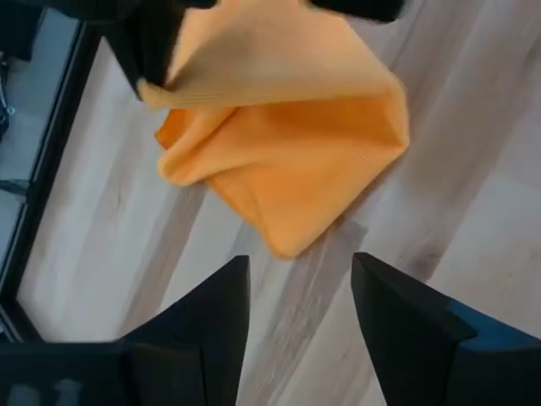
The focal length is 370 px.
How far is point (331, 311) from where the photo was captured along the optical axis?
0.234 meters

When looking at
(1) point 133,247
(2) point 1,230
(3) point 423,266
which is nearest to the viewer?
(3) point 423,266

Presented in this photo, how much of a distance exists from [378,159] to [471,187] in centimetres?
5.2

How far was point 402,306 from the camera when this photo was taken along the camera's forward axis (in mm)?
73

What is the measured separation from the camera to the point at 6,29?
83.85 inches

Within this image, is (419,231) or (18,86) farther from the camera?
(18,86)

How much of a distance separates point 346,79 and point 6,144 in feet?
9.168

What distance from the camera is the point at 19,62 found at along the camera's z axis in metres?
2.323

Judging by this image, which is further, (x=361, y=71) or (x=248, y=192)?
(x=248, y=192)

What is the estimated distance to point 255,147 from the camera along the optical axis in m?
0.254

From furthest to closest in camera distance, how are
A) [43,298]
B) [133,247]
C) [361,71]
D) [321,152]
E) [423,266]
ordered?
[43,298] → [133,247] → [321,152] → [423,266] → [361,71]

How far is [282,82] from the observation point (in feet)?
0.567

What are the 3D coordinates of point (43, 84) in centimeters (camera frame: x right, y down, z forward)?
(-134.8, -70.5, 213.2)

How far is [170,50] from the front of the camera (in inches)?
5.99

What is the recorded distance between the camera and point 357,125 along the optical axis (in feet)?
0.722

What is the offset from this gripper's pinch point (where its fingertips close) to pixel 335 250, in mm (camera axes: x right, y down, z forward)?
(33, 11, 127)

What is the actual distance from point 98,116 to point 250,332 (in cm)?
28.2

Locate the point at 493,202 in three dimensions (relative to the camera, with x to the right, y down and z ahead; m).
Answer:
(0.117, 0.000, 0.192)

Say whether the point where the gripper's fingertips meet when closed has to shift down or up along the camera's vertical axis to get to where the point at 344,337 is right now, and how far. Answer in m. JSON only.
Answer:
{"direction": "down", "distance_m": 0.064}

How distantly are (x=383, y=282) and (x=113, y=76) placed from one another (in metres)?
0.385

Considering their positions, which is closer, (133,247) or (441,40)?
(441,40)

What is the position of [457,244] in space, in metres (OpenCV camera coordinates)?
(0.102, 0.023, 0.200)

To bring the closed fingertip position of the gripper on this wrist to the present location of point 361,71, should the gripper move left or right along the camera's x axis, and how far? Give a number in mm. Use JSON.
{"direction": "right", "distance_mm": 38}

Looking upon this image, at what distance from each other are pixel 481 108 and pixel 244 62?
0.429ft

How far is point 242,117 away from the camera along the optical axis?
262 millimetres

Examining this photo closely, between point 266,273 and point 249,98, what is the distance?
13.4 centimetres

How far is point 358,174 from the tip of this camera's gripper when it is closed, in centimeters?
12.6
